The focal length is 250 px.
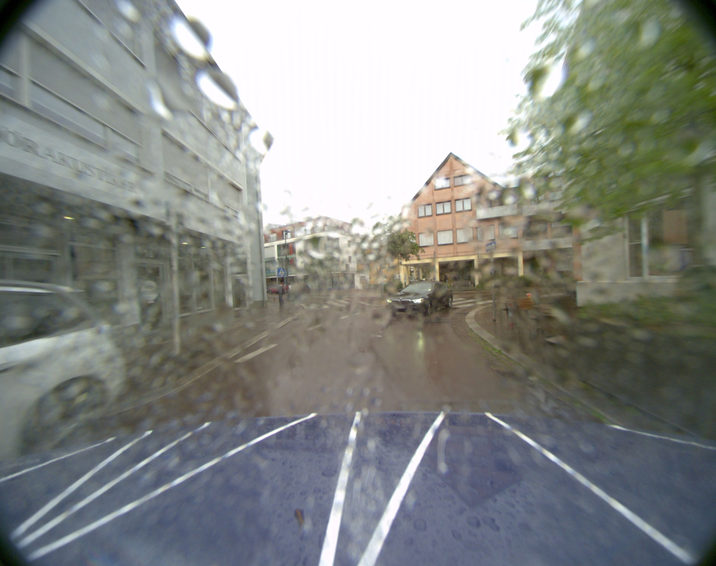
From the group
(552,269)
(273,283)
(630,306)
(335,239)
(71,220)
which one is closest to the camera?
(71,220)

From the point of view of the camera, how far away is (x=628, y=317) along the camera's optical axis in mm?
3078

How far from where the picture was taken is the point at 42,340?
227 centimetres

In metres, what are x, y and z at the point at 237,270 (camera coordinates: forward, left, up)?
(18.15, 8.83, 1.13)

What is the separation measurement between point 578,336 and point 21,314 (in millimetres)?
5784

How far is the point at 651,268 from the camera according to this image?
6278 millimetres

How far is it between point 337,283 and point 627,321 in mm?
41824

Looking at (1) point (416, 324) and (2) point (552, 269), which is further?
(2) point (552, 269)

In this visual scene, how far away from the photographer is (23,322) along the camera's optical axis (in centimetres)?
217

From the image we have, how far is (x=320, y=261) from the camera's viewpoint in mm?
37624

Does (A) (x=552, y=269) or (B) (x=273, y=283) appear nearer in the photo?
(A) (x=552, y=269)

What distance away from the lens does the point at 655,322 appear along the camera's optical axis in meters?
2.66

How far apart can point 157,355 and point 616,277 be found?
1233cm

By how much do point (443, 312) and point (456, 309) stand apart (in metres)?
1.29

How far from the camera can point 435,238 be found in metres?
27.8

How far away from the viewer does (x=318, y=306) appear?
18.6 meters

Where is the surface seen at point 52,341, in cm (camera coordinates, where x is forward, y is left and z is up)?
(224, 274, -50)

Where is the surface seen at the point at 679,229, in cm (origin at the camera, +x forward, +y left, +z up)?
(881, -1120, 198)

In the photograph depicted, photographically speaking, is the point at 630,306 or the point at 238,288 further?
the point at 238,288

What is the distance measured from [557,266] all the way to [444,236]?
38.4 feet

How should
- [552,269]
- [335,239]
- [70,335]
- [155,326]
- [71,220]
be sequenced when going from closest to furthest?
1. [70,335]
2. [71,220]
3. [155,326]
4. [552,269]
5. [335,239]

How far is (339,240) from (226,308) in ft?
112

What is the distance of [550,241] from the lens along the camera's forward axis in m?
24.7
